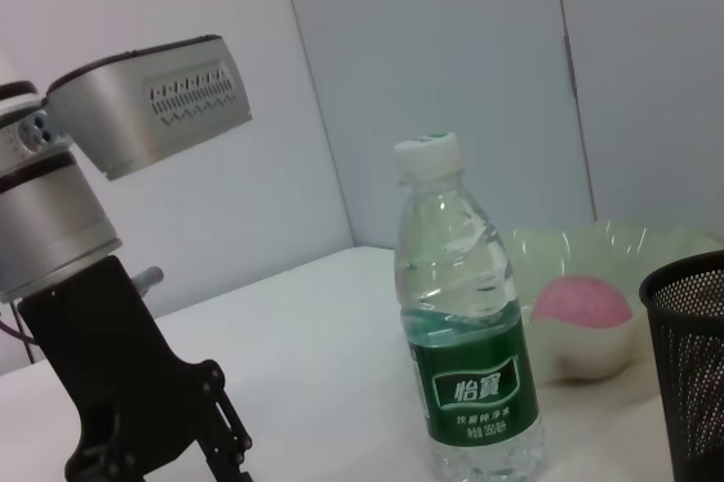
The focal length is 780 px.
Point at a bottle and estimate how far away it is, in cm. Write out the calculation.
Location: (454, 281)
Opposite edges: (404, 326), (518, 301)
Size in pixels = √((518 - 404)² + (326 - 301)²) = 117 px
Real size ≈ 5.7 cm
Distance from the camera = focal length · real size / size in pixels = 780 · 5.7 / 117 = 38.0 cm
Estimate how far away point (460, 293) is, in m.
0.365
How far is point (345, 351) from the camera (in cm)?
62.8
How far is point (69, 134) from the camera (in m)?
0.328
